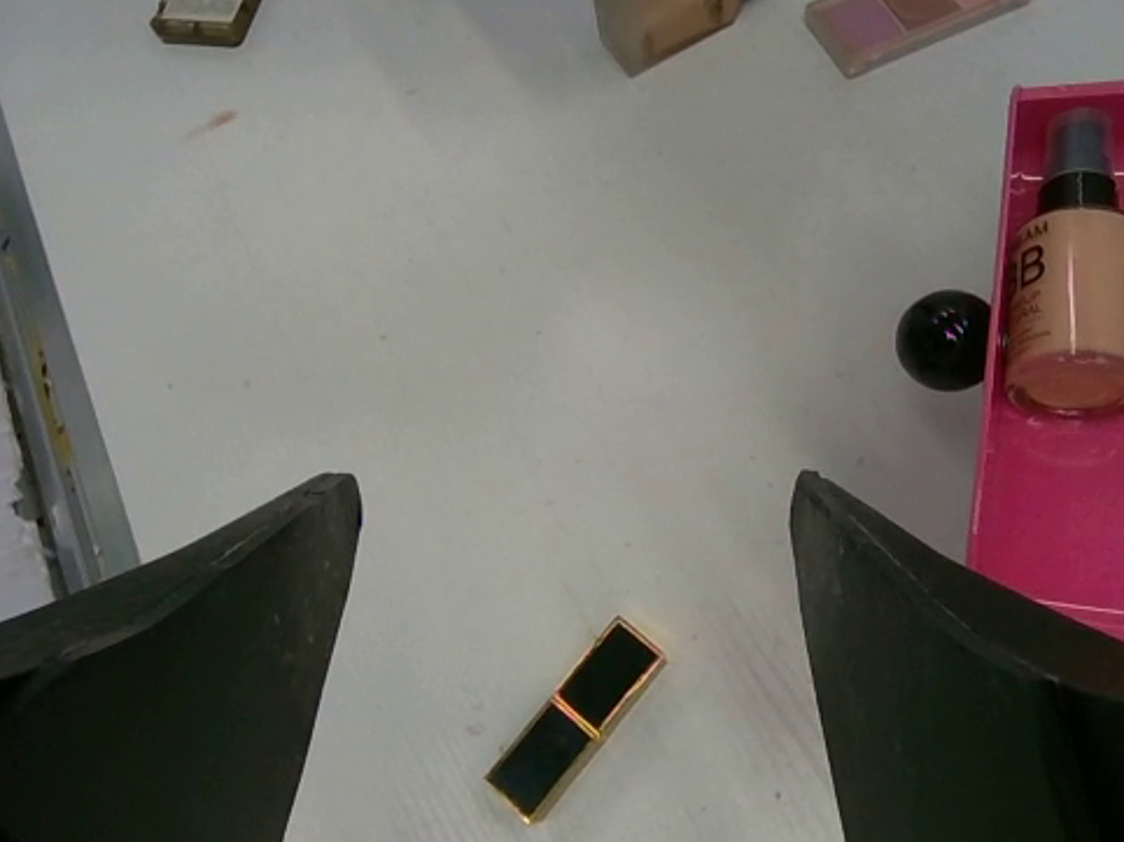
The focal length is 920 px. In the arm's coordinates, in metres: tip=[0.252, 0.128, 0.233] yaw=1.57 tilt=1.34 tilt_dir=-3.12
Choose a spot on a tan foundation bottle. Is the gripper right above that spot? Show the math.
Tan foundation bottle: pixel (1080, 309)
Going straight down, the gripper lands at: (639, 687)
Offset right in the image ≈ 0.126 m
Offset up in the image ≈ 0.079 m
Image right, in the arm's axes = (cos(yaw), sin(yaw)) = (cos(1.57), sin(1.57)) = (0.001, 1.000)
Image up, in the arm's axes = (-sin(yaw), cos(yaw)) = (-1.000, 0.001)
Move = offset right × image right + offset up × image up = 0.126 × (0.001, 1.000) + 0.079 × (-1.000, 0.001) = (-0.079, 0.126) m
Goal = tip + move = (0.252, 0.128) + (-0.079, 0.126) = (0.173, 0.254) m
Length of the move = √((-0.079)² + 0.126²) = 0.149 m
Lined up (within 0.02 m)? 0.149 ≥ 0.02, so no
